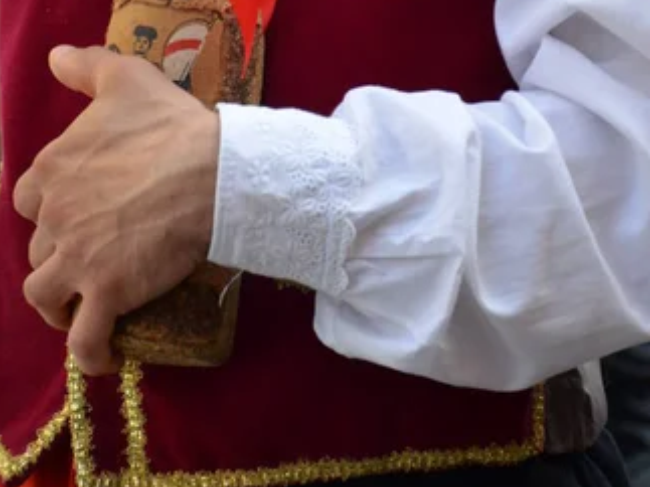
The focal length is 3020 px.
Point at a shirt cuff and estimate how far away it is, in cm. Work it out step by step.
Position in the image: (286, 196)
Edges: (270, 109), (302, 284)
Size in the image = sqrt((302 - 270)**2 + (284 - 109)**2) = 178 px
Physical size ~ 8.1 cm
Depth = focal length * physical size / size in the image = 3020 * 8.1 / 178 = 137.4 cm
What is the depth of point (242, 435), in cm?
145.8
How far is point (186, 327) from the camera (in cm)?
139.6
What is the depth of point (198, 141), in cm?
136.8
